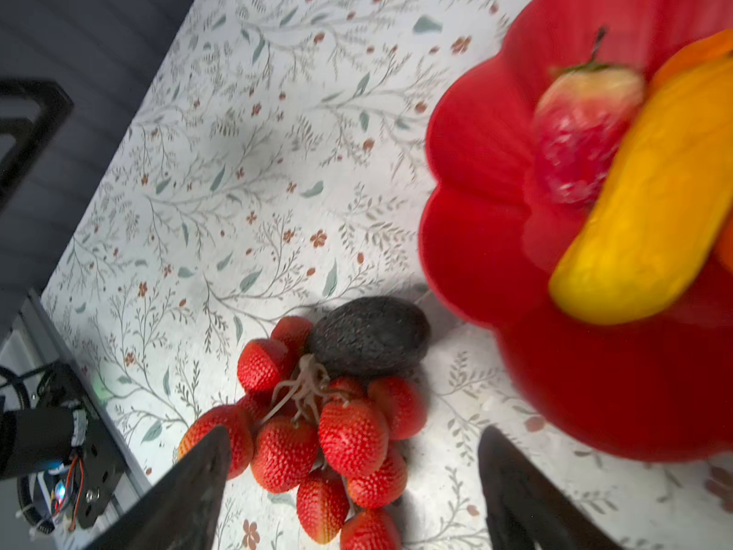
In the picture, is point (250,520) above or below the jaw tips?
Below.
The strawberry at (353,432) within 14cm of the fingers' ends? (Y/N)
Y.
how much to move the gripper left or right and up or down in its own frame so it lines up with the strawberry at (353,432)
Right by 0.1cm, down by 5.3cm.
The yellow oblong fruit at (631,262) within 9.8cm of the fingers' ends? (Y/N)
N.
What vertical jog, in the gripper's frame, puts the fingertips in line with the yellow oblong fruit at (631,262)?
Up by 2.7cm.
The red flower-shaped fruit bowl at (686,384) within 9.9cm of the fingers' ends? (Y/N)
N.
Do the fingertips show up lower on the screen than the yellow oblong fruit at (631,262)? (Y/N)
Y.
